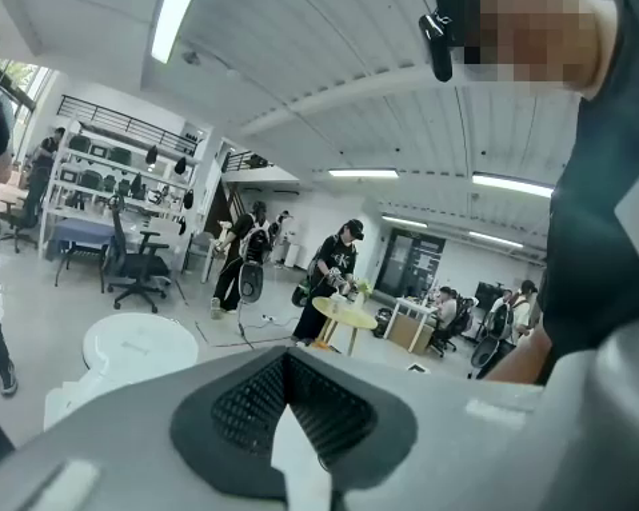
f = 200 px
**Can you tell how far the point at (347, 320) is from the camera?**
roughly 1.55 m

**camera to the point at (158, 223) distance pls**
roughly 2.14 m

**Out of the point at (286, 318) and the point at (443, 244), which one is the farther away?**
the point at (443, 244)

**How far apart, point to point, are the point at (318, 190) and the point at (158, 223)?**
roughly 3.80 m

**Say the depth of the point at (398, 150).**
roughly 2.73 m

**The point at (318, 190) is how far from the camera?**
roughly 5.04 m

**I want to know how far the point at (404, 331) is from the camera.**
roughly 3.28 m

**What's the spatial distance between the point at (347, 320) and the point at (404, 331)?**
roughly 2.27 m

